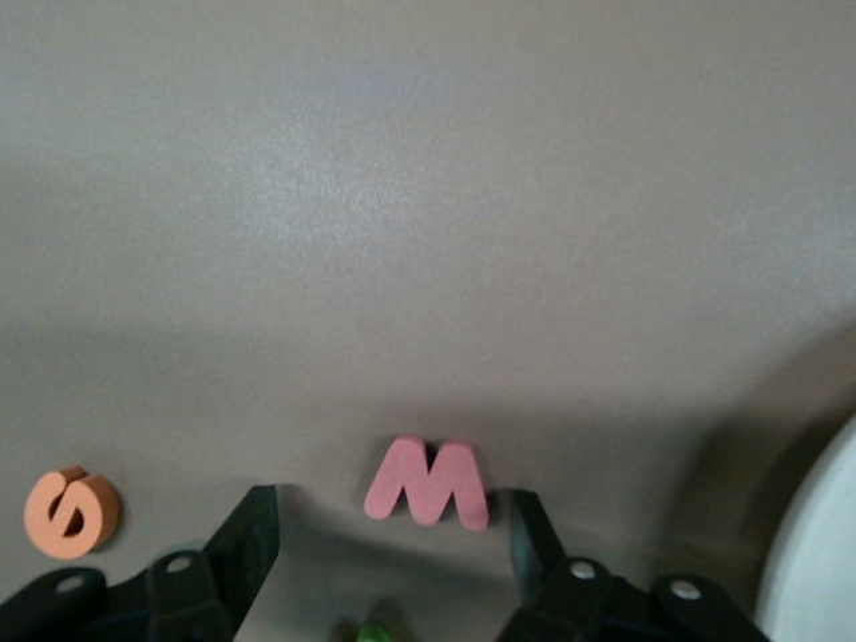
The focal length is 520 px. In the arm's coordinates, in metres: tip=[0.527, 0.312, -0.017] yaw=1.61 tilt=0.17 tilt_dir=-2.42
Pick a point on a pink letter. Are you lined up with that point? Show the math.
Pink letter: at (452, 475)
Where the gripper would land: (397, 511)
Error right in the picture ≈ 0.019 m
Error up in the picture ≈ 0.015 m
Picture right, in the arm's axes = (cos(yaw), sin(yaw)) = (cos(1.61), sin(1.61)) = (-0.039, 0.999)
Picture up, in the arm's axes = (-sin(yaw), cos(yaw)) = (-0.999, -0.039)
Move = error right * picture right + error up * picture up = 0.019 * (-0.039, 0.999) + 0.015 * (-0.999, -0.039) = (-0.016, 0.018) m
Goal = tip + move = (0.527, 0.312) + (-0.016, 0.018) = (0.511, 0.330) m
Distance to move = sqrt((-0.016)^2 + 0.018^2) = 0.024 m
Lined up (within 0.02 m)? 0.024 >= 0.02, so no
